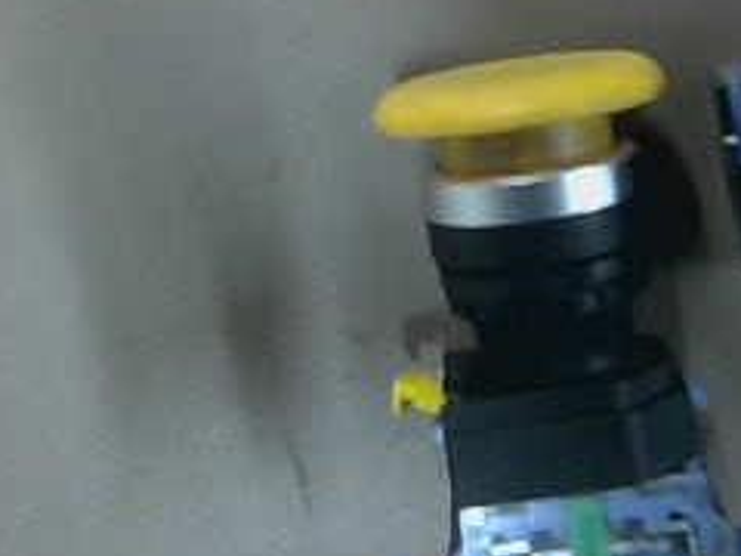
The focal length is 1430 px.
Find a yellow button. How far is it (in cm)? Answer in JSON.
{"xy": [492, 97], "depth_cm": 17.4}
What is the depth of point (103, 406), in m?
0.212
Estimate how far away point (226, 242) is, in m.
0.210
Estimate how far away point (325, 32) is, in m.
0.208
